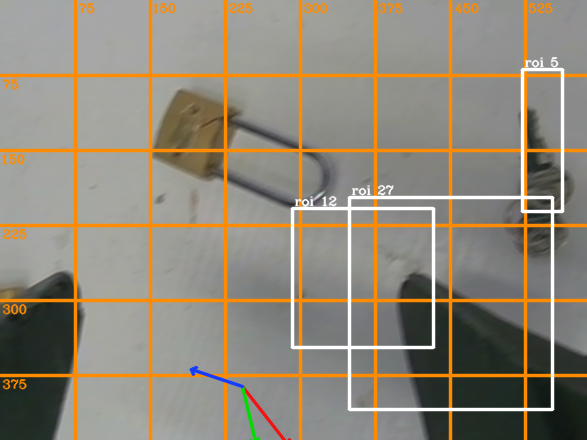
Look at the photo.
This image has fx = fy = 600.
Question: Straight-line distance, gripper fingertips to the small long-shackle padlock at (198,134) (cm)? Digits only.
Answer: 9.4

